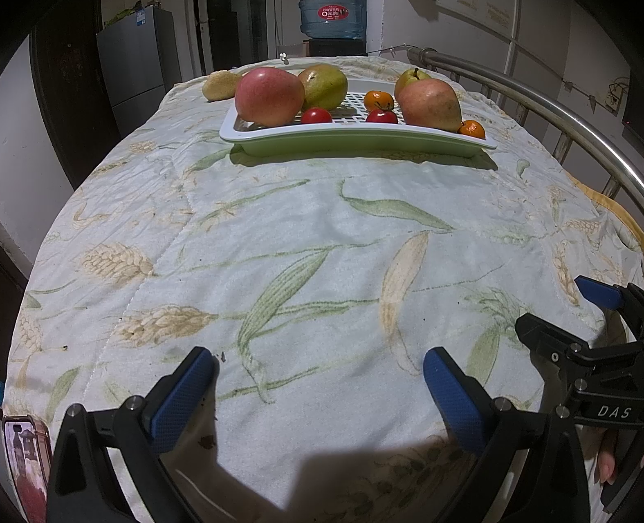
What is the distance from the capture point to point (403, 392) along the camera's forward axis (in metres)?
0.094

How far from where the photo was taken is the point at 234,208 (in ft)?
0.554

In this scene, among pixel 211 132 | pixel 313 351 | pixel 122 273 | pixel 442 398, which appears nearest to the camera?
pixel 442 398

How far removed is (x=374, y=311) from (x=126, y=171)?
1.016ft

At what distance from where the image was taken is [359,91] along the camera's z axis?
368mm

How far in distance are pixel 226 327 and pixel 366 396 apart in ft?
0.238

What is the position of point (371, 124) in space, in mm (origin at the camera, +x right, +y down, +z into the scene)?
(45, -124, 201)

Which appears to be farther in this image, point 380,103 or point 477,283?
point 380,103

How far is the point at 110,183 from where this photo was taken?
8.08 inches

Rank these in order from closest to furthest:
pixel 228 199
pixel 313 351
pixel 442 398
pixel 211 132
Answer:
1. pixel 442 398
2. pixel 313 351
3. pixel 228 199
4. pixel 211 132

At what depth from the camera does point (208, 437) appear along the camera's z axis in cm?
7.8

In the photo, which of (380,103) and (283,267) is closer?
(283,267)

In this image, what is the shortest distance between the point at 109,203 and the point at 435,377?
0.295m

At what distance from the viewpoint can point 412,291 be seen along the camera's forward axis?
0.419 feet

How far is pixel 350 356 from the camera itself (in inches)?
4.15

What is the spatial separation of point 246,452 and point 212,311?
7.1 cm

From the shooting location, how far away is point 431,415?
8.6 cm

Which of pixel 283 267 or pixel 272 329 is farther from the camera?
pixel 283 267

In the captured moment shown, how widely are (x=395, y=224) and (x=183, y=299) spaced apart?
13.8 centimetres

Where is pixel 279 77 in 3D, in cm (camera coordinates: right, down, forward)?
(-4.1, -18.5, 19.8)

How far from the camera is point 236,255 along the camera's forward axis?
0.141m

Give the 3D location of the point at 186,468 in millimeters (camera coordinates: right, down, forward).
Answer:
(-57, 86, 66)

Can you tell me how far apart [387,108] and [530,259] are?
24.7cm
